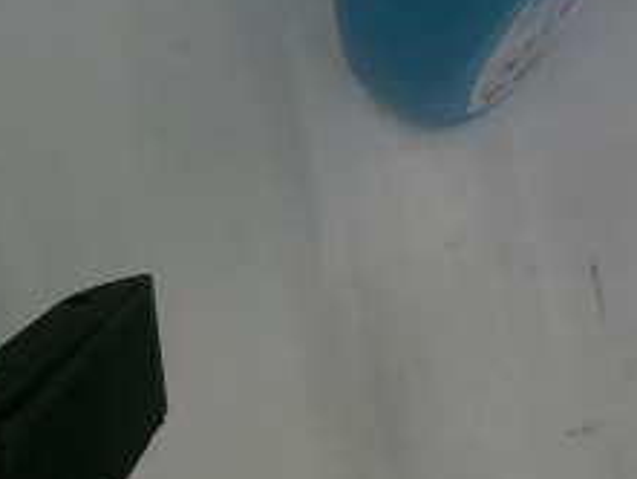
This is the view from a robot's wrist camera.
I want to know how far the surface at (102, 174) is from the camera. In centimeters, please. I'd say 18.6 cm.
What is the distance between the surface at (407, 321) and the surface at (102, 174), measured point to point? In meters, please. Best guess: 0.096 m.
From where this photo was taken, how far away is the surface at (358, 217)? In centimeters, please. Close to 17.6 cm.
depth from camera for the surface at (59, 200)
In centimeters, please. Close to 18.7 cm.
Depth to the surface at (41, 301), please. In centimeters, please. Somewhere near 18.5 cm.
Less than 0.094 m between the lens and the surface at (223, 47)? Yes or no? no
